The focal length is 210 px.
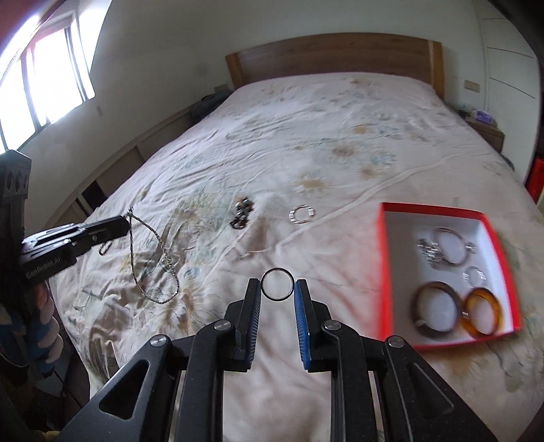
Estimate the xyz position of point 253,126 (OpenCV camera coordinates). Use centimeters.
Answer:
(-9.5, -42.3, 77.0)

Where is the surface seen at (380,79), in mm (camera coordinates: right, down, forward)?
(670, -987, 964)

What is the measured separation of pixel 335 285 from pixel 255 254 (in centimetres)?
13.2

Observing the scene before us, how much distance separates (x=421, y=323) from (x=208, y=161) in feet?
2.110

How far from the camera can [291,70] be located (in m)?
1.366

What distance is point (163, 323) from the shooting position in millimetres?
234

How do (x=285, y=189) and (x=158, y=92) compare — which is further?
(x=158, y=92)

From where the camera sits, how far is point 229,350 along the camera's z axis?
69 mm

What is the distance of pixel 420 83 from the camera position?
88.5cm

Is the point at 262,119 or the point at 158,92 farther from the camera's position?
the point at 158,92

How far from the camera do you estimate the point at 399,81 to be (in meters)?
0.920

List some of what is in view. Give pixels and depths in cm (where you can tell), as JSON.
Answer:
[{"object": "wooden-headboard bed", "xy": [335, 55], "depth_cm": 114.5}, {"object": "chain", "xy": [149, 245]}, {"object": "ring", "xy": [278, 285]}]

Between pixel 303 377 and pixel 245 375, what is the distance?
2.50 inches

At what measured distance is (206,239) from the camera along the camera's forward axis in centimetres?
36.9

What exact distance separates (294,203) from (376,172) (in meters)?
0.186

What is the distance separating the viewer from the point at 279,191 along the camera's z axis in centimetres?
41.0

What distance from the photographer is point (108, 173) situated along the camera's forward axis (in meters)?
1.136

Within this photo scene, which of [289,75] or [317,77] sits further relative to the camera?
[289,75]
